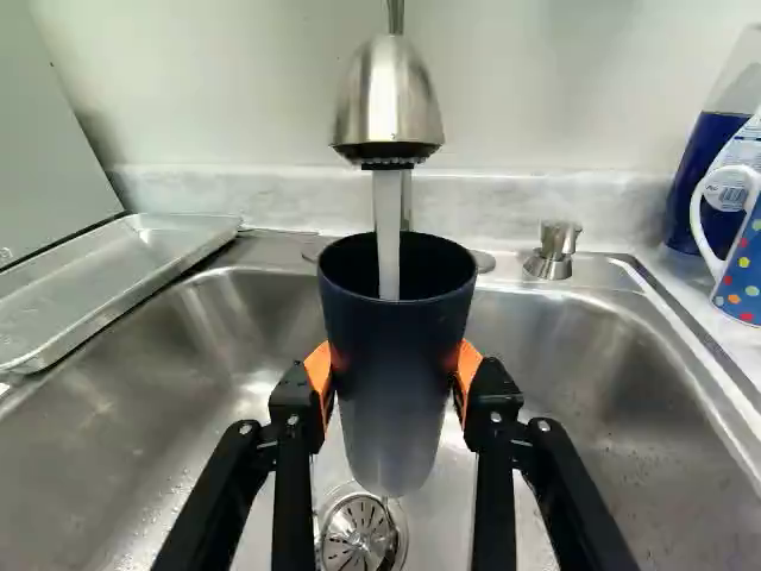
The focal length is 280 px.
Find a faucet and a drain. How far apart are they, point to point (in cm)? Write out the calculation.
Faucet: at (551, 261), depth ≈ 33.0 cm
Drain: at (363, 535), depth ≈ 31.7 cm
Gap across the image ≈ 38.3 cm
Depth gap = 33.0 − 31.7 = 1.3 cm
Total distance = √(gap across the image² + depth gap²) = √(38.3² + 1.3²) = 38.3 cm
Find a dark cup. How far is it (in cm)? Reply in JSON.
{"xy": [392, 347], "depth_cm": 11.2}
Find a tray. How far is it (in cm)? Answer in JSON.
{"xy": [80, 292], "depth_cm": 33.9}
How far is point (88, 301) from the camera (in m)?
0.322
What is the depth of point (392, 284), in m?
0.150
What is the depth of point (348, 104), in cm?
12.0
